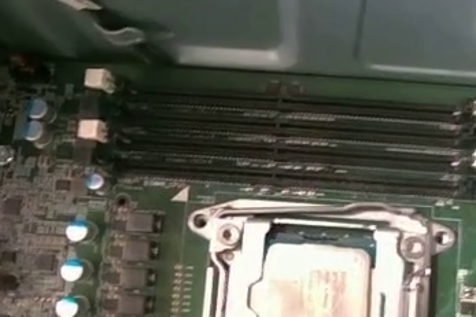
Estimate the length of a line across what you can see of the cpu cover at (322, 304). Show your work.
Physical size ≈ 8.3 cm
Endpoints: (205, 299), (427, 309)
Apparent size = sqrt((427 - 205)^2 + (309 - 299)^2) = 222 px
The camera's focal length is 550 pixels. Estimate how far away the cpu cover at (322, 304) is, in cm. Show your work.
Depth = focal length * physical size / apparent size = 550 * 8.3 / 222 = 20.6 cm
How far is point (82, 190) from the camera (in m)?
0.21
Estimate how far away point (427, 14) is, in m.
0.17
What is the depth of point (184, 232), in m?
0.21
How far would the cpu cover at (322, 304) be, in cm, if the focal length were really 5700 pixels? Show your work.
Depth = focal length * physical size / apparent size = 5700 * 8.3 / 222 = 213.1 cm
